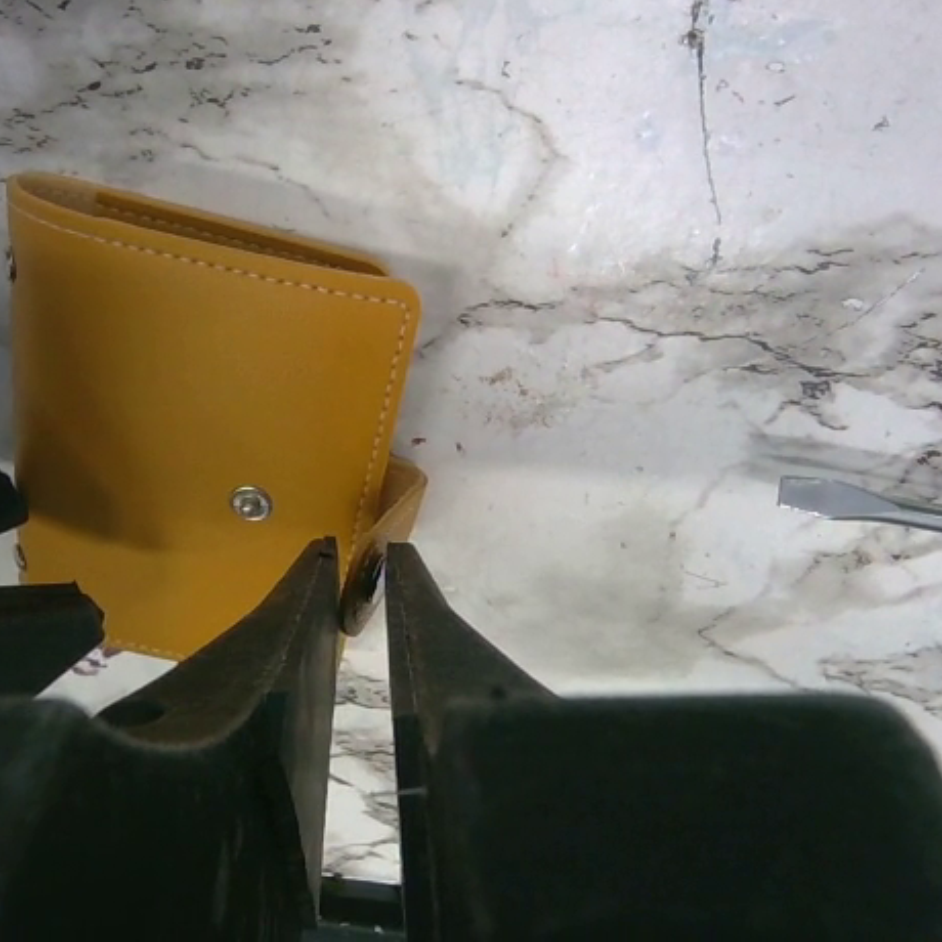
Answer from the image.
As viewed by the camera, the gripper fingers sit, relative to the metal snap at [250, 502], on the right.
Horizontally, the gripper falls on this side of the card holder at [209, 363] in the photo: right
